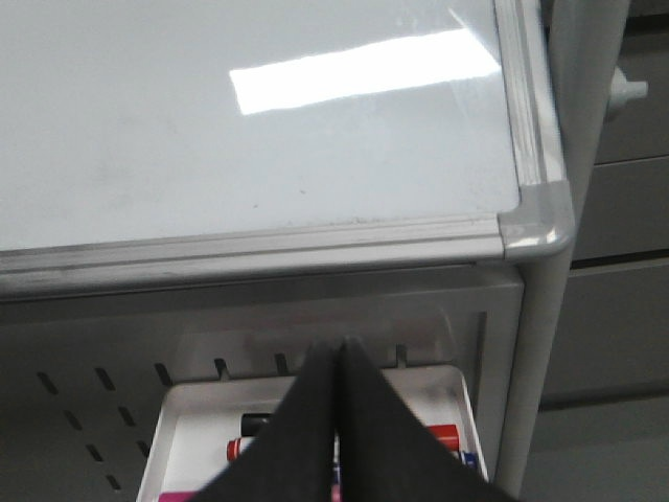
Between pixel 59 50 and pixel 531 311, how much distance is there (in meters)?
0.291

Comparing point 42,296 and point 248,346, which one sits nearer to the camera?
point 42,296

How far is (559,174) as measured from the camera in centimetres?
23.3

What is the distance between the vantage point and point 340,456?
0.099 m

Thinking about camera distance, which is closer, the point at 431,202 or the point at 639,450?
the point at 431,202

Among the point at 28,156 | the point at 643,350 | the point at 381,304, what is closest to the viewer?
the point at 28,156

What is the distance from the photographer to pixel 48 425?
1.265 ft

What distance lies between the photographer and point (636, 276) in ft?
3.010

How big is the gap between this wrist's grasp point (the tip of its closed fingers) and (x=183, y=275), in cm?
14.0

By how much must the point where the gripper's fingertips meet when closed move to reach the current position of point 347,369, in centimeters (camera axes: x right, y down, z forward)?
(0.1, -0.7, -2.0)

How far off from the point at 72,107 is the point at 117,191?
0.051m

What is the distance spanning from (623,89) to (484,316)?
0.470 ft

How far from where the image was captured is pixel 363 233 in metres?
0.235

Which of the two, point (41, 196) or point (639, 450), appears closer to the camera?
point (41, 196)

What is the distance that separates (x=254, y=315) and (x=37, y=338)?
13.6 cm

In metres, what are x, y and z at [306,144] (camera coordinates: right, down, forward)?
(-0.015, -0.046, 0.248)

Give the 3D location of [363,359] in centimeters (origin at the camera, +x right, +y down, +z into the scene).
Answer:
(0.5, 2.4, 10.2)

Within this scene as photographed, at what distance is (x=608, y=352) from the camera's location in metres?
1.065

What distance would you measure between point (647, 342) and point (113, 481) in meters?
1.013

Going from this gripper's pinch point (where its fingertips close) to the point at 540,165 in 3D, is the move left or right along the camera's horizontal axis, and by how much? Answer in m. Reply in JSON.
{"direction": "right", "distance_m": 0.092}

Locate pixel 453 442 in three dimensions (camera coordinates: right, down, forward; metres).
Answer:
(0.071, 0.126, 0.319)

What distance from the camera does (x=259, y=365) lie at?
0.350 meters

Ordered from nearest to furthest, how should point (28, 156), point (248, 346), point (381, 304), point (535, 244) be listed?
point (535, 244)
point (28, 156)
point (381, 304)
point (248, 346)

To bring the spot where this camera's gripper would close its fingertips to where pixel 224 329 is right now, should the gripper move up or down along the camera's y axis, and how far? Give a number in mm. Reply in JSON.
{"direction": "down", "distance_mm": 24}

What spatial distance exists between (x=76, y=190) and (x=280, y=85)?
111 millimetres

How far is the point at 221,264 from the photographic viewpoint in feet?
0.774

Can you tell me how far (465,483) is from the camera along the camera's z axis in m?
0.064
